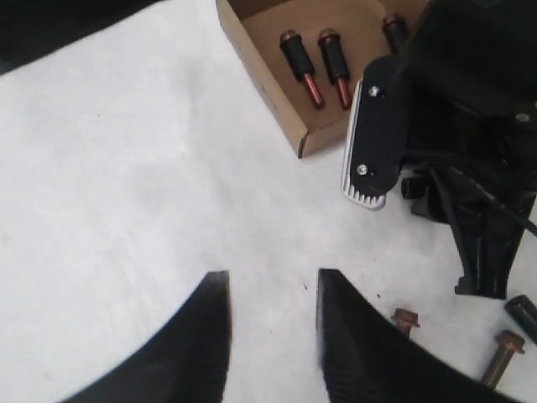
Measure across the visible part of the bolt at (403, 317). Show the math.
Real span ≈ 1.6 cm
Edge pixels: (396, 309), (412, 327)
Span in the image = sqrt((412 - 396)^2 + (327 - 309)^2) = 24 px
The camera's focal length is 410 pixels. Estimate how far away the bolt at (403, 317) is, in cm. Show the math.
Depth = focal length * real span / span in the image = 410 * 1.6 / 24 = 27.3 cm
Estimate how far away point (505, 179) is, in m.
0.180
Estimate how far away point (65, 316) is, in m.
0.287
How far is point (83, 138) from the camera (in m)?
0.316
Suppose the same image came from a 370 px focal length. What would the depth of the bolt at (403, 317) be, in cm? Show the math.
Depth = focal length * real span / span in the image = 370 * 1.6 / 24 = 24.7 cm
